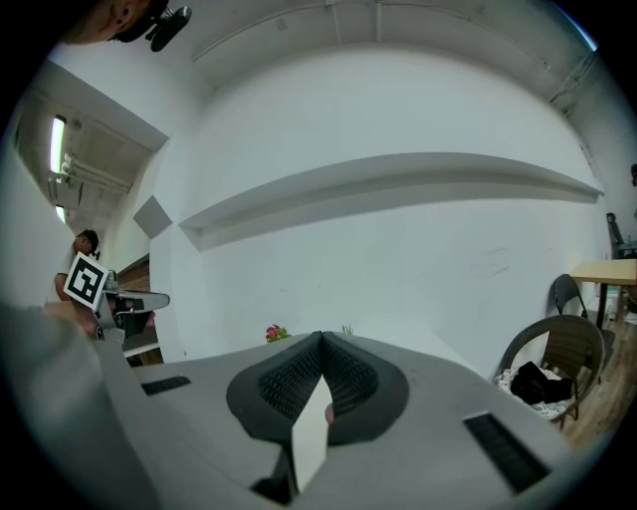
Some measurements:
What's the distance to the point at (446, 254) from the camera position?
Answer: I'd say 55.2 centimetres.
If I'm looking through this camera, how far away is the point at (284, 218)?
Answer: About 71.6 centimetres.
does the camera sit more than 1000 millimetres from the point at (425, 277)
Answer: No.
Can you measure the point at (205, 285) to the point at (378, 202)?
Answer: Looks like 107.8 centimetres.
